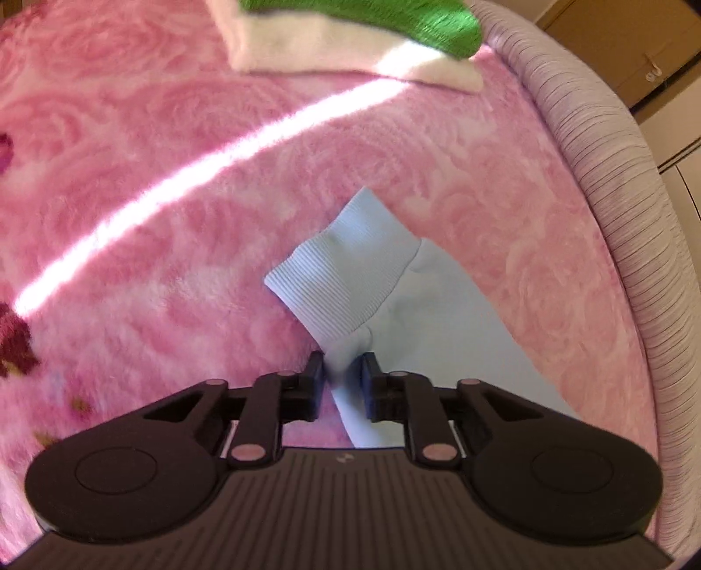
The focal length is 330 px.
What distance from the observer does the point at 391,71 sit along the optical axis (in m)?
0.26

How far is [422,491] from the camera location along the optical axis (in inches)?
2.00

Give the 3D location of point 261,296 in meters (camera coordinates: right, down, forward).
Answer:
(-0.041, 0.006, 0.159)

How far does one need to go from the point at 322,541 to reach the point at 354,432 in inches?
4.59

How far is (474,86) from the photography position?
321 millimetres

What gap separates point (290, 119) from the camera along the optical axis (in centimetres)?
19.7

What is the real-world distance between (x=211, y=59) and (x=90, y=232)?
0.487 feet

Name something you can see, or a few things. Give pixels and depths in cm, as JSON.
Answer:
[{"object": "ribbed cuff", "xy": [342, 280], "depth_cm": 17.2}, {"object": "folded white cloth", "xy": [350, 65], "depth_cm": 23.4}]

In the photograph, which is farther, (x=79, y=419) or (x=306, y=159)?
(x=306, y=159)

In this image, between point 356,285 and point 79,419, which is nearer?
point 79,419

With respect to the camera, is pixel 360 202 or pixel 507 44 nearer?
pixel 360 202

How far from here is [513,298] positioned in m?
0.26

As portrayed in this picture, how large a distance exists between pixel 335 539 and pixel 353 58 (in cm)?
29.7

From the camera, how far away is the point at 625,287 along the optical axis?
39.4 cm

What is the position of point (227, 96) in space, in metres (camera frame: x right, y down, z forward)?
(-0.076, -0.121, 0.179)

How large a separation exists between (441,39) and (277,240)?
26.1 centimetres

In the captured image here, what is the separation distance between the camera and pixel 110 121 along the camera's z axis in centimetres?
13.9

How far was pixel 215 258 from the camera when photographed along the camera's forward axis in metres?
0.15
